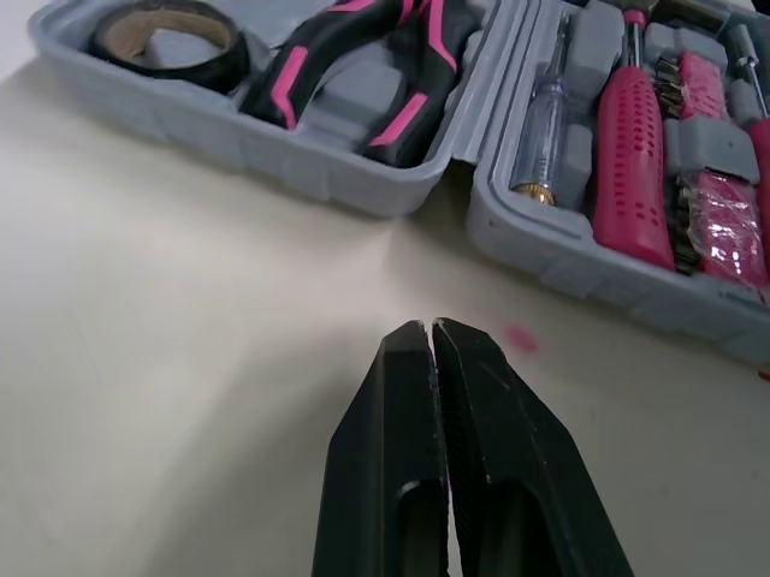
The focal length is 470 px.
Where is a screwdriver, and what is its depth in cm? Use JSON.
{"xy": [629, 219], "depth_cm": 12.8}
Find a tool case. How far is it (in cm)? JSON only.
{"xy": [546, 241], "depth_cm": 11.9}
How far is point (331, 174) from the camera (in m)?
0.123
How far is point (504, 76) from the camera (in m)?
0.157
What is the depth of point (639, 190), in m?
0.137
